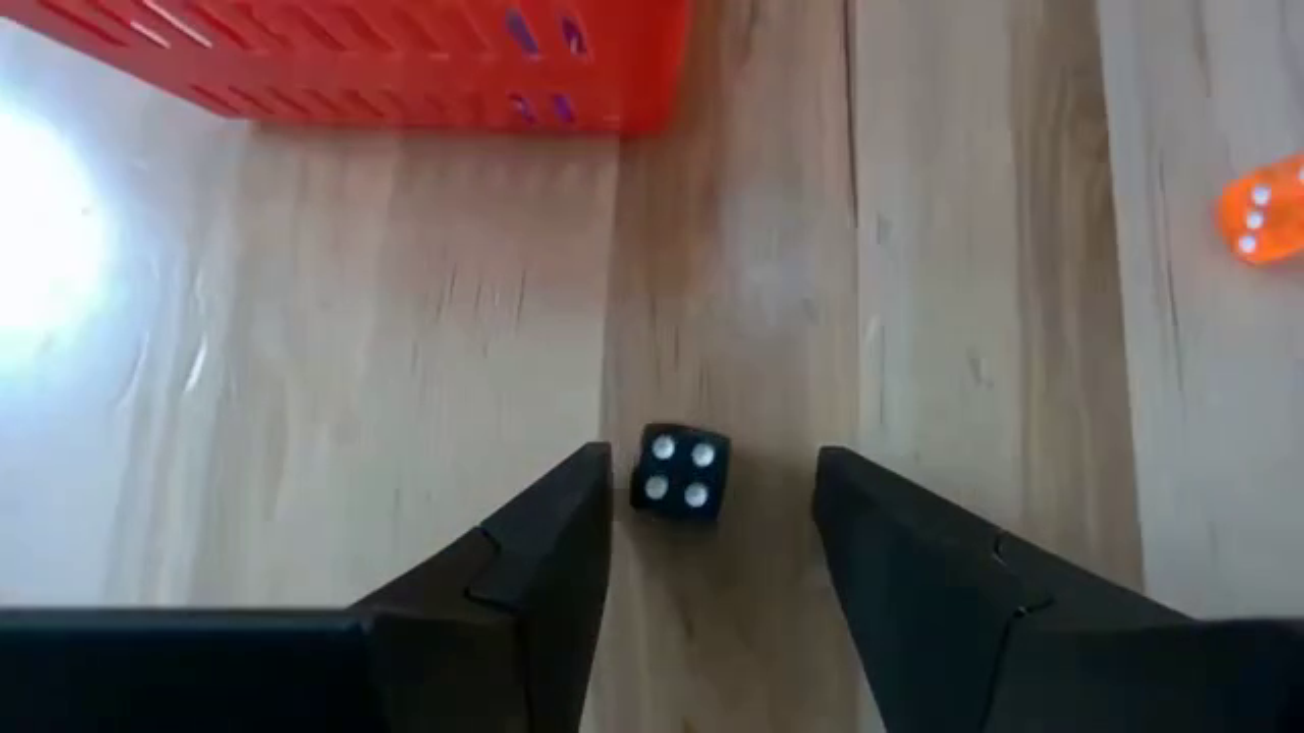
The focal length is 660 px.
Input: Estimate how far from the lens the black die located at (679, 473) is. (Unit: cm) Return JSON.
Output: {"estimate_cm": 10.9}
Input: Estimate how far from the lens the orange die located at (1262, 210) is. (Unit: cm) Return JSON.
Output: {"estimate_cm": 10.4}
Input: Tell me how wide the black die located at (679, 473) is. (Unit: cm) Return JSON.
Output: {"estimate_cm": 1.5}
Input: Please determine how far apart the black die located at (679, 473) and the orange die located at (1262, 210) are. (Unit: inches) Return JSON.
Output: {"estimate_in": 4.0}
